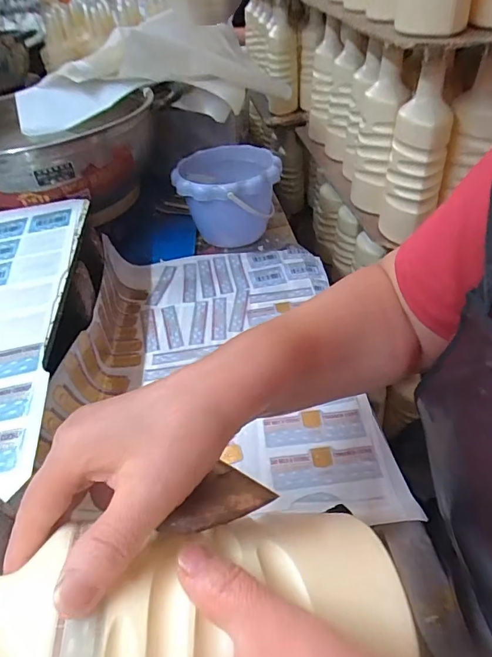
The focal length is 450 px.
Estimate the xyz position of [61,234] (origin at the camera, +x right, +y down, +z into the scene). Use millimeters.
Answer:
(-206, -105, 498)

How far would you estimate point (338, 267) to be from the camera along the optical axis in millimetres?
1076

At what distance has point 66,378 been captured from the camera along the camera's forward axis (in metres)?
0.442

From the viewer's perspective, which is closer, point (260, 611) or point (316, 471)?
point (260, 611)

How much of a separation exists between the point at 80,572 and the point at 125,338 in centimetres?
40.0

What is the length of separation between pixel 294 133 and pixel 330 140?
0.326m

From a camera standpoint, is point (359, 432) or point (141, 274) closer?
point (359, 432)

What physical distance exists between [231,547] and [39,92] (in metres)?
0.787

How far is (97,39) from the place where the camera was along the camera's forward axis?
1.357 m

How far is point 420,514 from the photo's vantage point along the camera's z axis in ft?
1.154

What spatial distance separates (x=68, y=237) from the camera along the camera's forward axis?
488 mm

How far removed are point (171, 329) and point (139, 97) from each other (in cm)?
42.5

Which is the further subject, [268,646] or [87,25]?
[87,25]

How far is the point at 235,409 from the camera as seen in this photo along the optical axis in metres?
0.222

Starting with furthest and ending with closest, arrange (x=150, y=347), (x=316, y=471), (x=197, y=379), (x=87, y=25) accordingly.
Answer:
1. (x=87, y=25)
2. (x=150, y=347)
3. (x=316, y=471)
4. (x=197, y=379)

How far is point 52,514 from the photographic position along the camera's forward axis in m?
0.218

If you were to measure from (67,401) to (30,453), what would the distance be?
0.508 ft

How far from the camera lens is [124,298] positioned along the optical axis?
2.021 feet

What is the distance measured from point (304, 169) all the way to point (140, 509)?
4.301 ft

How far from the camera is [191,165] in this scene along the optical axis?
70.8 cm

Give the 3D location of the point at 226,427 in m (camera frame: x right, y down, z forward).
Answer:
(-0.009, 0.048, 0.218)

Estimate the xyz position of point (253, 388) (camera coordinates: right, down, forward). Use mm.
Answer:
(4, 31, 232)

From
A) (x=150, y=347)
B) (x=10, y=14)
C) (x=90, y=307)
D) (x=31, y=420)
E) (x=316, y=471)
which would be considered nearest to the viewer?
(x=31, y=420)
